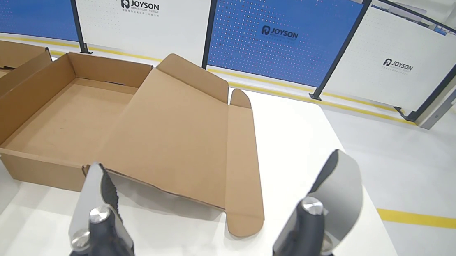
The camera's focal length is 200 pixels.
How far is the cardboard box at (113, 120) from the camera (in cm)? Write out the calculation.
Real size: about 48.1 cm
Endpoints: (5, 93), (257, 158)
Size in pixels = sqrt((257 - 5)^2 + (158 - 93)^2) = 260 px
Depth = focal length * real size / size in pixels = 200 * 48.1 / 260 = 37.0 cm
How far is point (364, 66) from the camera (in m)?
2.130
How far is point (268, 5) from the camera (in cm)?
187.1
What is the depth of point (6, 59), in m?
0.460
